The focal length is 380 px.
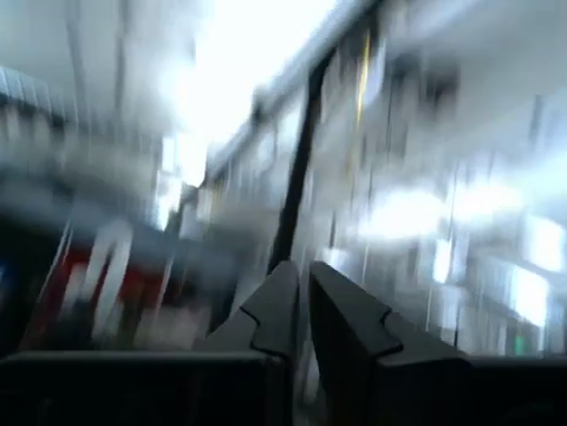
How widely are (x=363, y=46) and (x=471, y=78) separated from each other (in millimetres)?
648

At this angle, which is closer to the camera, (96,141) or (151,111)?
(151,111)

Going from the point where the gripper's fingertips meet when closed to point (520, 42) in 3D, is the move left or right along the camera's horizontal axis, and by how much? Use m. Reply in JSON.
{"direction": "right", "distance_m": 1.113}

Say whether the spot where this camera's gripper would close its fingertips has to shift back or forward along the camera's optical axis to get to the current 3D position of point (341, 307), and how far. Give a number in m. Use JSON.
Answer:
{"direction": "back", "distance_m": 0.033}

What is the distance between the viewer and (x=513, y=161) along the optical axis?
194.8 cm

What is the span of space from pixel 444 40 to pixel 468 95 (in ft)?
1.036

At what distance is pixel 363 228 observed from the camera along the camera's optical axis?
2.669 m

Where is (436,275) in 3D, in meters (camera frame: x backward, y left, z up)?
(-2.277, -0.904, -0.367)

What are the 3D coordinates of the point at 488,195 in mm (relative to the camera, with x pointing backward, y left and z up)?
(-2059, -1093, 91)

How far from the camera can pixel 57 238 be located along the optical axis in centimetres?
390.5

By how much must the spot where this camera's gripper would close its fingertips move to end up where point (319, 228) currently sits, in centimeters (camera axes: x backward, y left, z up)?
(-282.5, -26.4, -10.2)

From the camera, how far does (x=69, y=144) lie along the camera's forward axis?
14.308 feet

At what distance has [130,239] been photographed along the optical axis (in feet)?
12.944

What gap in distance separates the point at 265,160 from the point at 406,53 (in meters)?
1.587

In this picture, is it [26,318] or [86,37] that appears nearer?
[86,37]

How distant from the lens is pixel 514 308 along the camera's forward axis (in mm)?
1934

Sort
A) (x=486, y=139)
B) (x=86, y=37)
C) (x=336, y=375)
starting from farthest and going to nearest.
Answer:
1. (x=86, y=37)
2. (x=486, y=139)
3. (x=336, y=375)

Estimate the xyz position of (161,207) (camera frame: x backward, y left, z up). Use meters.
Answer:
(-4.474, 1.444, 0.063)

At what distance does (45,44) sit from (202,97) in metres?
1.419

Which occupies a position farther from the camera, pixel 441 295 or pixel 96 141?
pixel 96 141

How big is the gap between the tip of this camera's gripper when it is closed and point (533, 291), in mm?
2171

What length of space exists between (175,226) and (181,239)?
0.186m

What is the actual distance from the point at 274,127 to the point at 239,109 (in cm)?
32.4

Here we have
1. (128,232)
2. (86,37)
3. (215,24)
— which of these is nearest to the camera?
(215,24)

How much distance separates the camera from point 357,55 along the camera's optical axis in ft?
7.717

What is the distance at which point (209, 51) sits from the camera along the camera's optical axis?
2.734m

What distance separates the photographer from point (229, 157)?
3.607m
